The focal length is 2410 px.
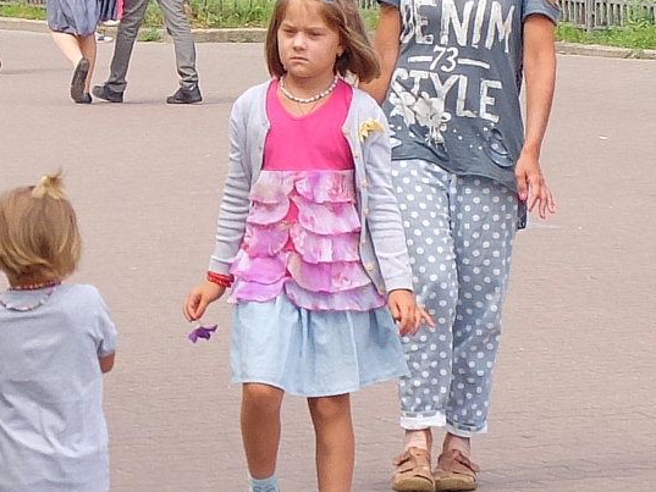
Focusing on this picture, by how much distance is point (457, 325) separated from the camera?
650 cm

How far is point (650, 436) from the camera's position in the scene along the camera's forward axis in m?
7.04

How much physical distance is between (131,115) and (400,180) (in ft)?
31.8

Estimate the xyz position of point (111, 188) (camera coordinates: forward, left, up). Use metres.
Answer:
(12.28, 1.11, 0.29)

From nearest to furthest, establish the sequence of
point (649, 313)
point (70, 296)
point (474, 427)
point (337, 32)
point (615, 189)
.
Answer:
point (70, 296) → point (337, 32) → point (474, 427) → point (649, 313) → point (615, 189)

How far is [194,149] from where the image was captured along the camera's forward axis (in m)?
14.0

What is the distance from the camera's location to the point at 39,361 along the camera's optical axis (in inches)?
180

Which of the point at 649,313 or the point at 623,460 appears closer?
the point at 623,460

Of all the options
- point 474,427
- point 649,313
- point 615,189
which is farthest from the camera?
point 615,189

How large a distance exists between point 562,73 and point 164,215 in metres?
8.03

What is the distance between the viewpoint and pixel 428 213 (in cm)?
631

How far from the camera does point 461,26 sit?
631 cm

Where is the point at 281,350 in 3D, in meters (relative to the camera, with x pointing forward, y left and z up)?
(5.51, 0.11, -0.24)

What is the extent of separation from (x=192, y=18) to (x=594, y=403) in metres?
16.0

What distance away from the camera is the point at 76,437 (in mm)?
4584

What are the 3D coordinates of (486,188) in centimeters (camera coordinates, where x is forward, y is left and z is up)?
(640, -42, 15)

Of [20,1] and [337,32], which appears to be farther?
[20,1]

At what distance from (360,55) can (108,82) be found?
11.2m

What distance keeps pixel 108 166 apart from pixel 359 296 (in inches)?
303

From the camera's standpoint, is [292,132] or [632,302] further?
[632,302]

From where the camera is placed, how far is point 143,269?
32.4 feet

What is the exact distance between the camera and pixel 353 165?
18.4 ft

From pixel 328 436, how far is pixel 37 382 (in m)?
1.16
